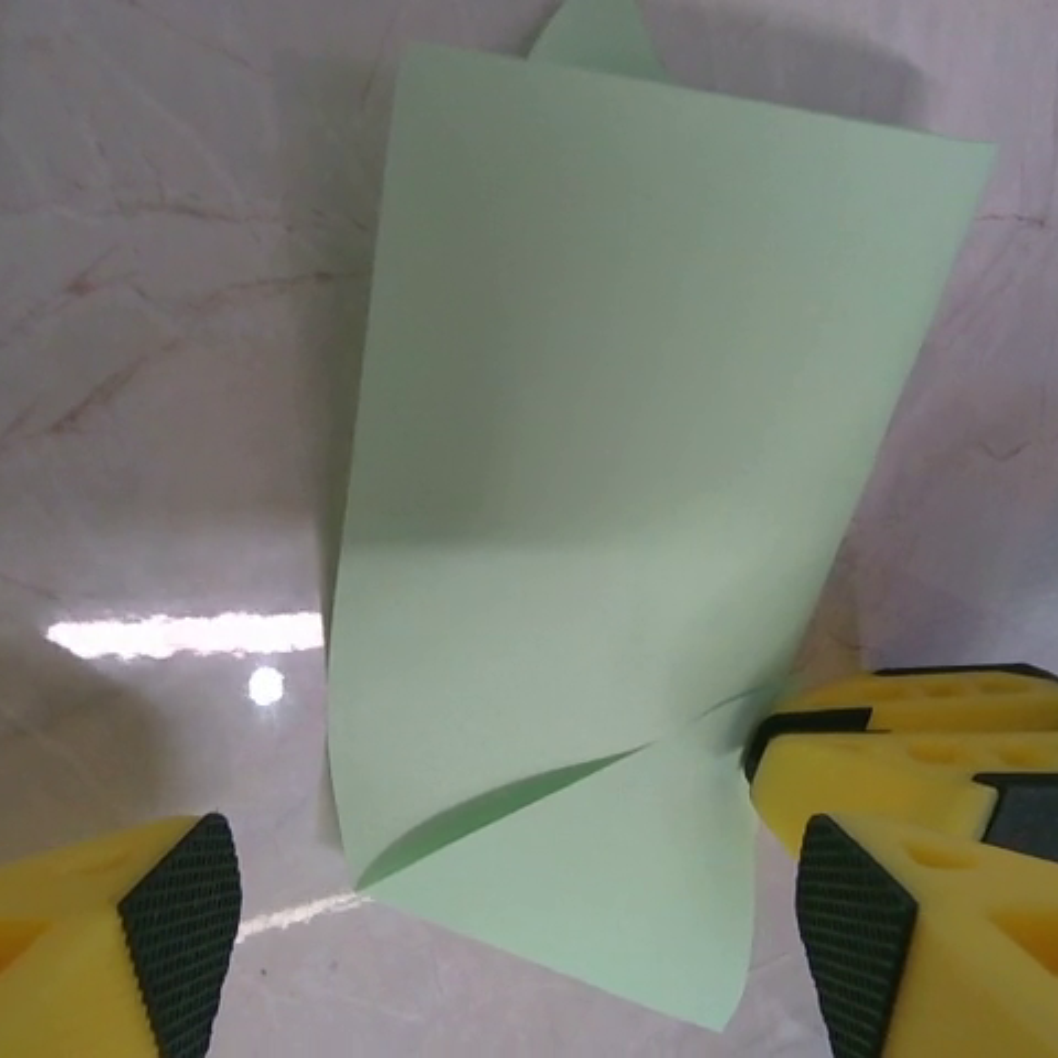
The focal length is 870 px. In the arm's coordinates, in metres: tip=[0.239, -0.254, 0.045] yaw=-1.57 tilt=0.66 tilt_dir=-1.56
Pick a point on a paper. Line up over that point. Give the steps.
Paper: pixel (655, 296)
Spot straight below the gripper: (377, 726)
Error right in the image: about 0.044 m
Error up in the image: about 0.050 m
Image right, in the arm's axes = (cos(yaw), sin(yaw)) = (cos(-1.57), sin(-1.57)) = (0.001, -1.000)
Image up, in the arm's axes = (-sin(yaw), cos(yaw)) = (1.000, 0.001)
Move = error right * image right + error up * image up = 0.044 * (0.001, -1.000) + 0.050 * (1.000, 0.001) = (0.050, -0.044) m
New position = tip + move = (0.239, -0.254) + (0.050, -0.044) = (0.289, -0.298) m
Length of the move = sqrt(0.050^2 + (-0.044)^2) = 0.067 m
Already lined up (within 0.02 m)? 0.067 >= 0.02, so no
